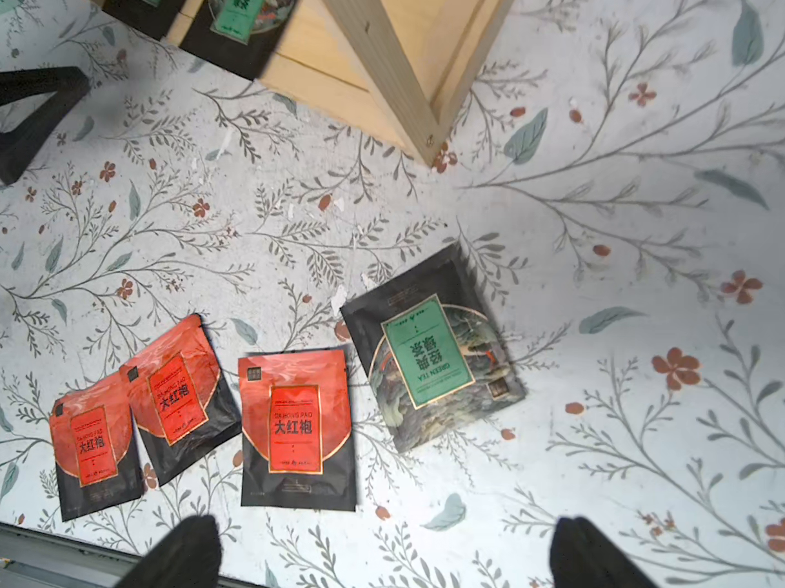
**Question:** if the hand moves 9.7 inches straight ahead, does it still fall short of the bag located at [435, 360]
(Y/N)
**Answer:** N.

**Question:** What's the horizontal offset of the bag located at [435, 360] from the tool tip in this view in inches?
**Answer:** Approximately 1.0 inches to the right.

